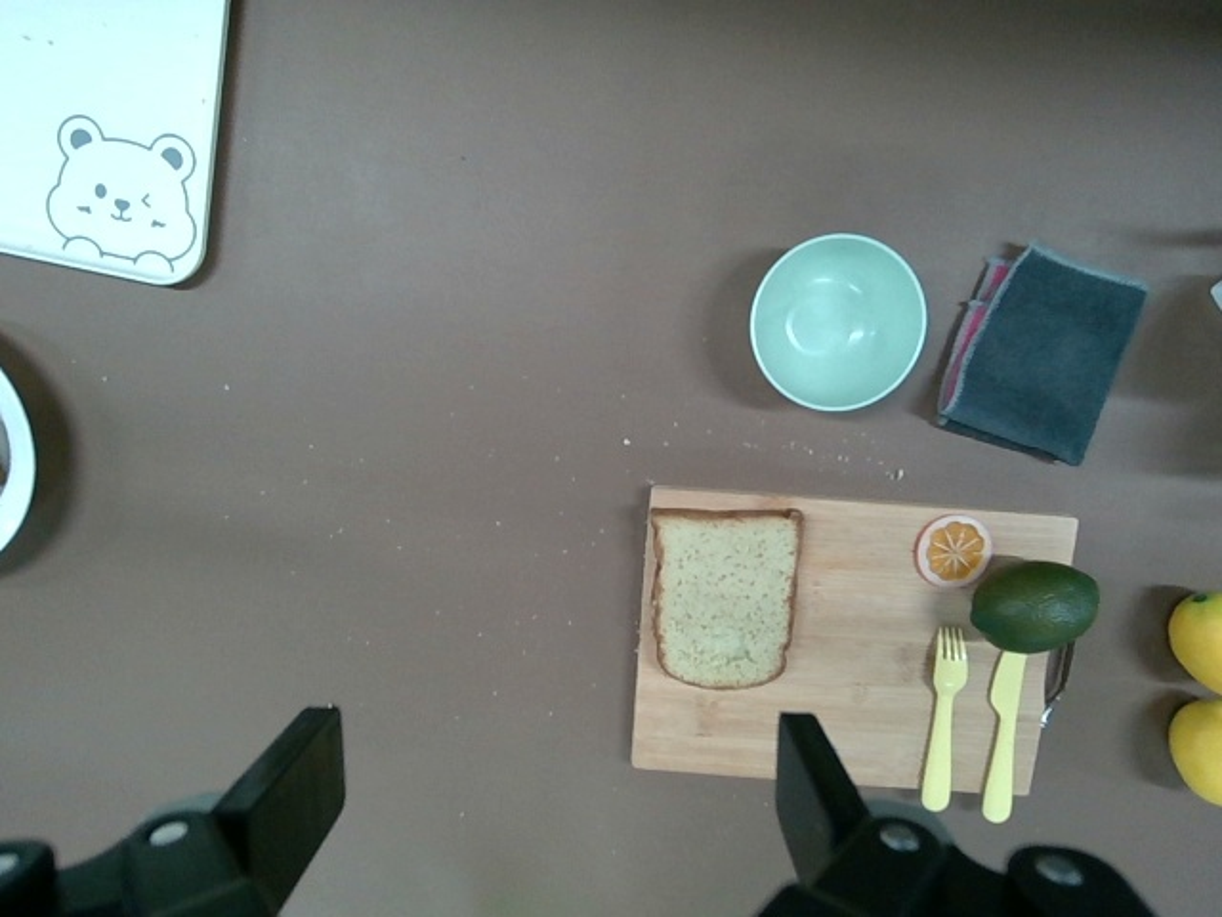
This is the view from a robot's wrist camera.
[request] Would you mind estimating how wide the slice @ column 728, row 562 is, in mm? Format: JSON
[reply] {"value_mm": 107}
[request] The slice @ column 728, row 562 to the wooden cutting board @ column 860, row 669, how far, in mm? Format: JSON
[reply] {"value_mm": 146}
